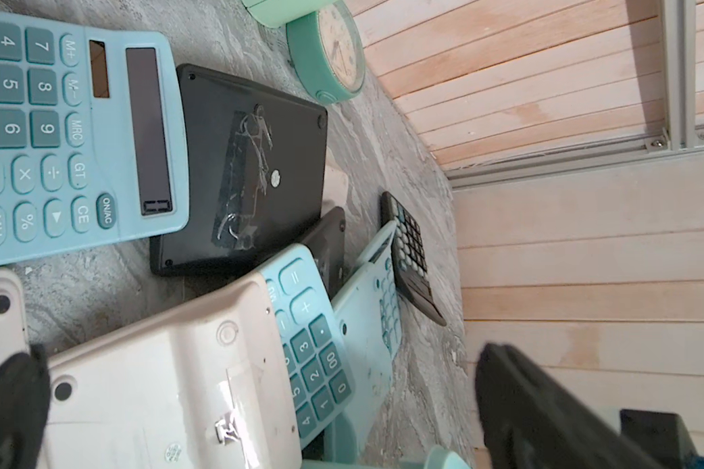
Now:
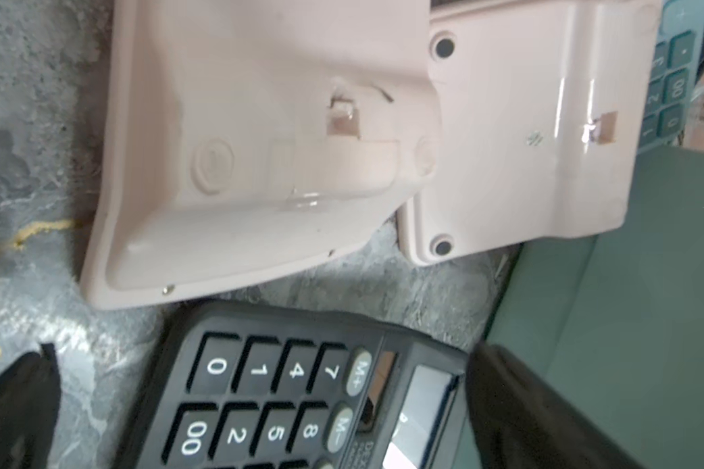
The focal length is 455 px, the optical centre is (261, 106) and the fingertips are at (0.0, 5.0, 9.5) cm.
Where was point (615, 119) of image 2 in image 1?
[234, 418]
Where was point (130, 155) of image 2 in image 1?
out of view
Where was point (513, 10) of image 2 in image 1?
[122, 344]
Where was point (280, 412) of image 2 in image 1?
out of view
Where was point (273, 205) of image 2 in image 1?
out of view
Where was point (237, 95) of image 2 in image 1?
out of view
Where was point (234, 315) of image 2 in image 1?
out of view
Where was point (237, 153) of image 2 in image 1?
out of view
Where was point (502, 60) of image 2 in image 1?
[124, 387]
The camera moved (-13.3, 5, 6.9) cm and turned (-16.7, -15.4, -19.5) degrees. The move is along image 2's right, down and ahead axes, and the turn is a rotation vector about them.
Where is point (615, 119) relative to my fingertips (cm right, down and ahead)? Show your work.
Same point in image 1: (234, 418)
Lens distortion: small
With the camera's turn undone = (234, 418) rotated by (16.7, 15.4, 19.5) degrees = (282, 249)
Shift in x = 282 - 615 = -333 px
Pixels from centre = 282 - 261 = 21 px
Depth = (focal length * move right - pixels from centre * move ahead) / shift = (455 * (-13.3) - 21 * 6.9) / (-333) = (-6051.5 - 144.9) / (-333) = -6196.4 / (-333) = 18.6 cm
Right of the camera = (x - centre x) * depth / focal length = (615 - 261) * 18.6 / 455 = 14.5 cm
Down from the camera = (y - centre y) * depth / focal length = (119 - 106) * 18.6 / 455 = 0.5 cm
Offset = (right, down, depth) - fingertips = (14.5, 0.5, 18.6) - (0.0, 5.0, 9.5) = (14.5, -4.5, 9.1) cm
Between the fingers? no
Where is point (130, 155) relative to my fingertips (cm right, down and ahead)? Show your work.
Same point in image 1: out of view, so can't triangulate
Depth by eye ≈ 10.2 cm
Right of the camera = (x - centre x) * depth / focal length = (130 - 261) * 10.2 / 455 = -2.9 cm
Down from the camera = (y - centre y) * depth / focal length = (155 - 106) * 10.2 / 455 = 1.1 cm
Offset = (right, down, depth) - fingertips = (-2.9, 1.1, 10.2) - (0.0, 5.0, 9.5) = (-2.9, -3.9, 0.7) cm
Between the fingers? no
